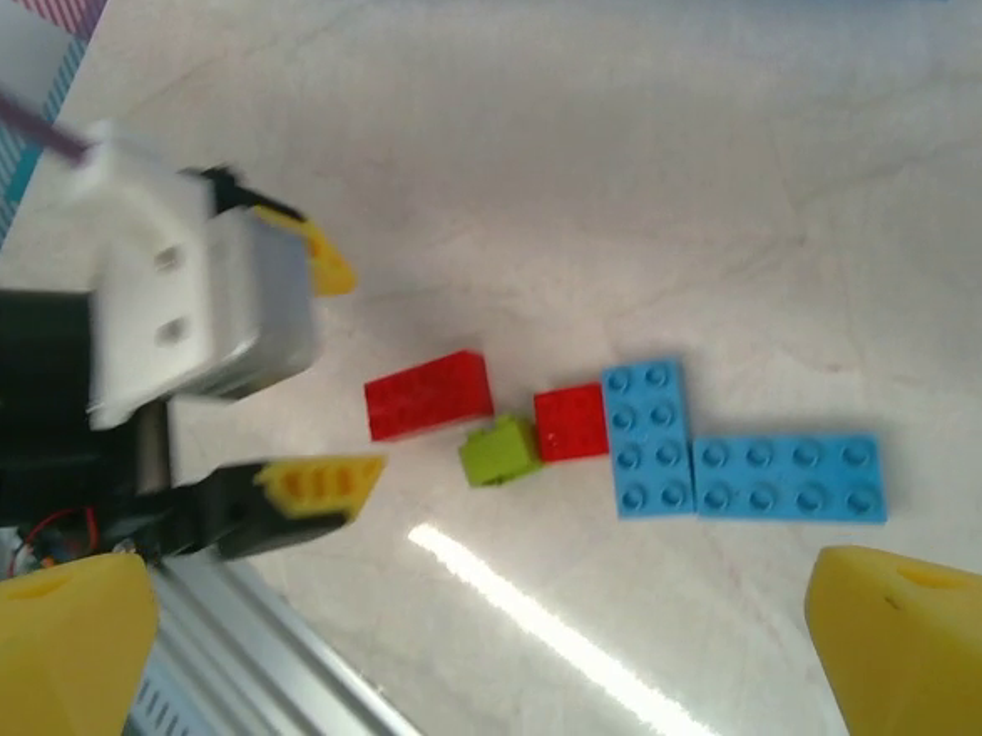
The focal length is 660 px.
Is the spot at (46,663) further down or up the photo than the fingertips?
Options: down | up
down

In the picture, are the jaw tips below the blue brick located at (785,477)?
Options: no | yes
yes

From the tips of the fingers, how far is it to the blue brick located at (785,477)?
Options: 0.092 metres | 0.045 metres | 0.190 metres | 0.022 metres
0.190 metres

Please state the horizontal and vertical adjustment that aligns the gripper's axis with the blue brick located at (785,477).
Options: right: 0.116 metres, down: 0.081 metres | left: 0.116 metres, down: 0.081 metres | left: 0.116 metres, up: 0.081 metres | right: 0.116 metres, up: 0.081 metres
right: 0.116 metres, down: 0.081 metres

